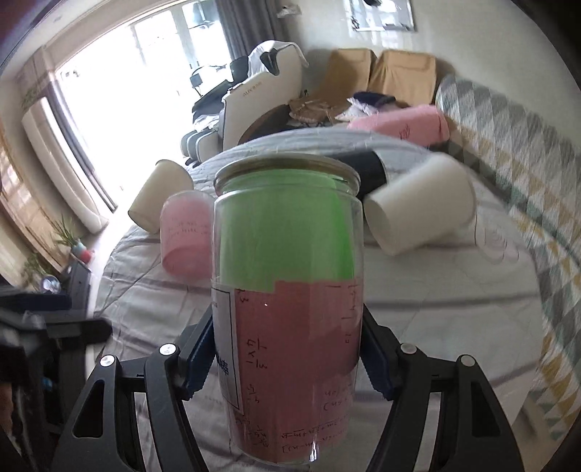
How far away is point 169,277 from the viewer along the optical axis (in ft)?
0.701

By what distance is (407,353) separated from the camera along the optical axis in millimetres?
71

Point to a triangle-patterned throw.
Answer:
(515, 152)

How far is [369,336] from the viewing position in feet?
0.283

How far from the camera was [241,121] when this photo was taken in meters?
1.422

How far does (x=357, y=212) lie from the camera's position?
0.286 feet

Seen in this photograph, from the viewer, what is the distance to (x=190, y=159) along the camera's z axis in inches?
67.65

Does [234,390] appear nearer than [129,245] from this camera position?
Yes

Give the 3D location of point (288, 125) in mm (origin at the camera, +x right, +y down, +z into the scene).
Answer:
(20, -1105, 1783)

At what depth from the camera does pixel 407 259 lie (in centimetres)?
17.3

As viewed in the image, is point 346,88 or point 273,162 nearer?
point 273,162

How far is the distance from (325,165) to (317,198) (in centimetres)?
1.3

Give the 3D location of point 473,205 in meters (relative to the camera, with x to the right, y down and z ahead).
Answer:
(0.155, -0.036, 0.135)

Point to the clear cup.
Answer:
(287, 290)

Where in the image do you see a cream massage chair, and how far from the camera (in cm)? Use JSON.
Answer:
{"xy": [254, 98], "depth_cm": 137.6}

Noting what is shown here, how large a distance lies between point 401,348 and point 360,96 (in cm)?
143.8

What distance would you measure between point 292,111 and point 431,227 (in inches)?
72.52

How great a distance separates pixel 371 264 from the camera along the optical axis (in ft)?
0.586

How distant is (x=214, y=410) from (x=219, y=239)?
0.129m

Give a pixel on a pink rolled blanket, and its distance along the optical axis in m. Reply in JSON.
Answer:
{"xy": [399, 125], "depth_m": 0.731}

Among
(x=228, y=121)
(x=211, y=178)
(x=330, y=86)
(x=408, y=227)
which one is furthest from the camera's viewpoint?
(x=330, y=86)
